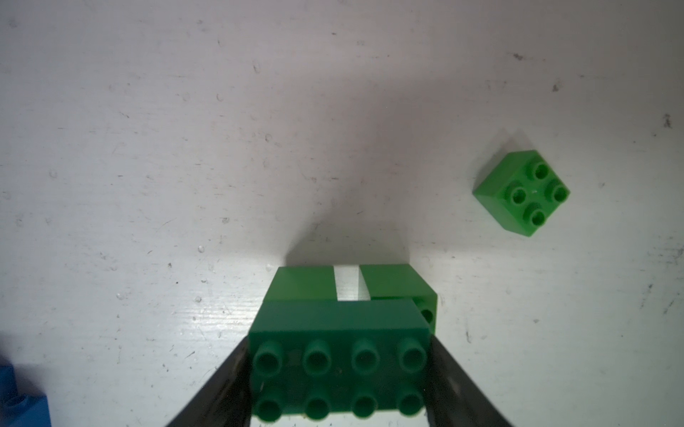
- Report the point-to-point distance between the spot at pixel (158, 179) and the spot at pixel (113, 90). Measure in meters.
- 0.046m.
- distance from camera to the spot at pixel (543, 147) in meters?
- 0.145m.
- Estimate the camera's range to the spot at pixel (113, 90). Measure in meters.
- 0.123m.
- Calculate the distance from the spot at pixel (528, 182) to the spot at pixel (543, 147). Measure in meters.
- 0.035m.
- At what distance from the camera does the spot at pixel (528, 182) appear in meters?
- 0.128m.
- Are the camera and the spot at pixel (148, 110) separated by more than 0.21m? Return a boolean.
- False
